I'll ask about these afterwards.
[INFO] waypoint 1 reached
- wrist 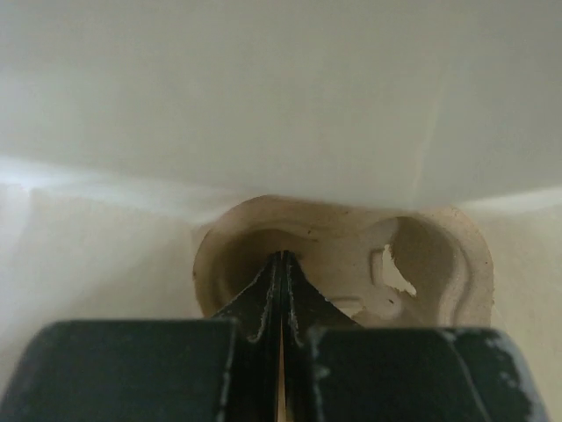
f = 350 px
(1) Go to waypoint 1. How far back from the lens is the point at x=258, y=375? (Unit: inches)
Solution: approx. 2.1 inches
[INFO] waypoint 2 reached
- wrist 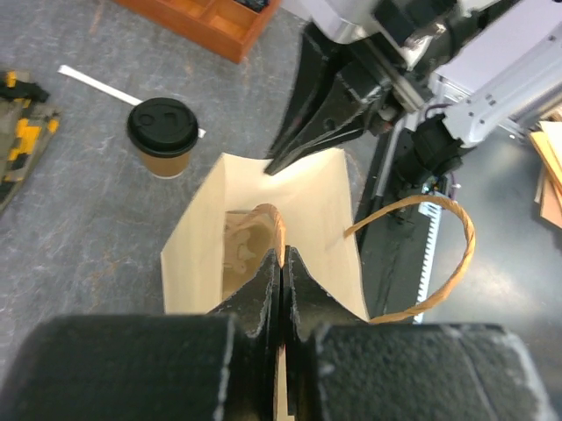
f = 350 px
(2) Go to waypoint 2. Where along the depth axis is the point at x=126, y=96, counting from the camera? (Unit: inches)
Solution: approx. 21.5 inches
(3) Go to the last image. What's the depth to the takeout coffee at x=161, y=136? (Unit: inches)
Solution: approx. 16.6 inches
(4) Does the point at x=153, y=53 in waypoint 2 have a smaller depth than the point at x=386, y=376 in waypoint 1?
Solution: nope
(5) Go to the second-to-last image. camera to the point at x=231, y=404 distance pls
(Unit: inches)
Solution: approx. 1.5 inches
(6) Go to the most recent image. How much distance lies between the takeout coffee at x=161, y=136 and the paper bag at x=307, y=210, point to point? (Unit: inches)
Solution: approx. 8.9 inches
